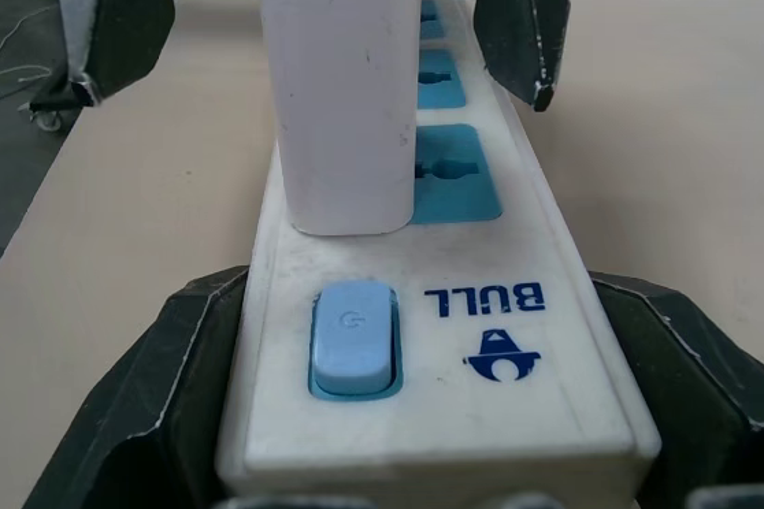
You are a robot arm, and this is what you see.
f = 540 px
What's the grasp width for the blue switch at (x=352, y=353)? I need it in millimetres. Probably around 10 mm.
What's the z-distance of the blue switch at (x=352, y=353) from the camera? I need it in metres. 0.070 m.
